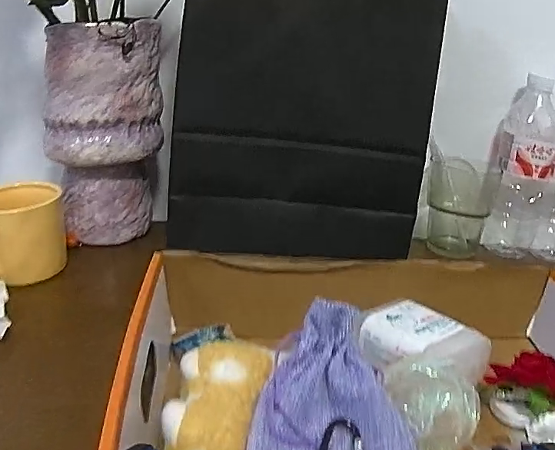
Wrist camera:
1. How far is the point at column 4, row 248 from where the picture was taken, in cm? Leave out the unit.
50.0
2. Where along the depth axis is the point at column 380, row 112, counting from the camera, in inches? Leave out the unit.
21.7
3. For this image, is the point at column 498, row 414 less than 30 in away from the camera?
Yes
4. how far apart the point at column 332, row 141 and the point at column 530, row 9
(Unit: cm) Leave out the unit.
30.6
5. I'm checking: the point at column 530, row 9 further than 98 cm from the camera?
No
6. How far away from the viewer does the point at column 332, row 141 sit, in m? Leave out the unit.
0.564
